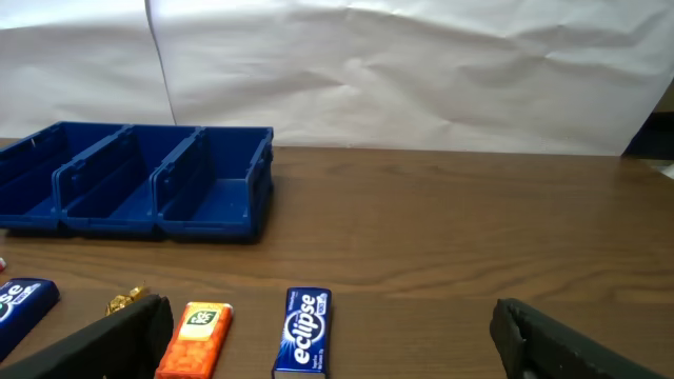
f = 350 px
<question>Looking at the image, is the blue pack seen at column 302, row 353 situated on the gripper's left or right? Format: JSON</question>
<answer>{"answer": "left"}</answer>
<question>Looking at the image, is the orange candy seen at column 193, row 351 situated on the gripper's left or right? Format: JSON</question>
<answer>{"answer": "left"}</answer>
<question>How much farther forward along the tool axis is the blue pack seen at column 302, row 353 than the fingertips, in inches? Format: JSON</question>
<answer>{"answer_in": 3.3}</answer>
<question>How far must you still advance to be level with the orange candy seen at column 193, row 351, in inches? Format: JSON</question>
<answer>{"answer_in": 3.5}</answer>
